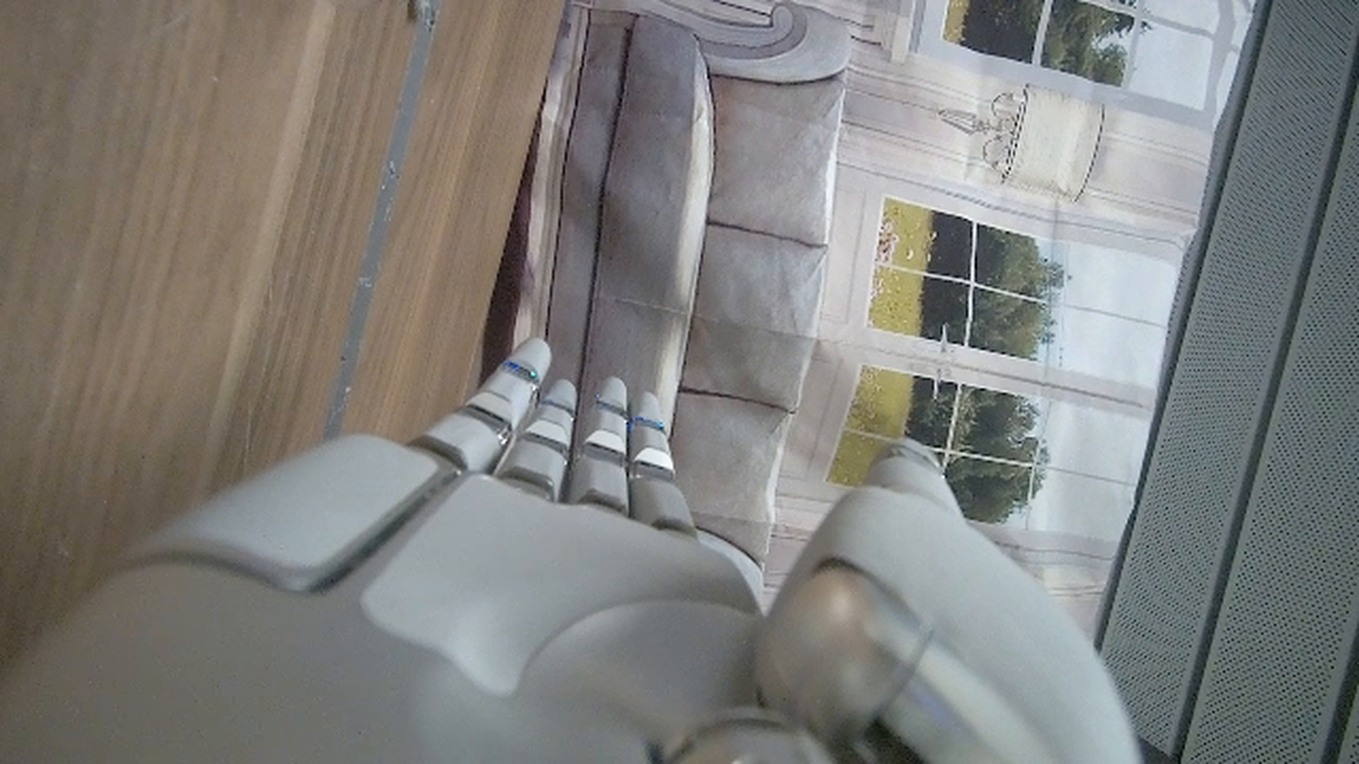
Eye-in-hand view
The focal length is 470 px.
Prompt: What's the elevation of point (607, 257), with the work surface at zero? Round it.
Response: ~0.12 metres

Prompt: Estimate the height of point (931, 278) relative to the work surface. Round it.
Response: ~0.50 metres

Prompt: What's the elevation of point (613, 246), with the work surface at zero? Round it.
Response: ~0.12 metres

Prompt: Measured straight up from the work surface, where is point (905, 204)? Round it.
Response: ~0.45 metres

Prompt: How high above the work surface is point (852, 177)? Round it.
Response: ~0.37 metres

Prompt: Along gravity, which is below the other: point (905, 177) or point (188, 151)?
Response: point (188, 151)

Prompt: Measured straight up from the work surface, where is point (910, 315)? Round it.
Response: ~0.48 metres

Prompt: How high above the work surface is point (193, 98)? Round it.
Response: ~0.00 metres

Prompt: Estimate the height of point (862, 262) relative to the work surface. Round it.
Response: ~0.41 metres

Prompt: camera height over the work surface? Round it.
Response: ~0.16 metres

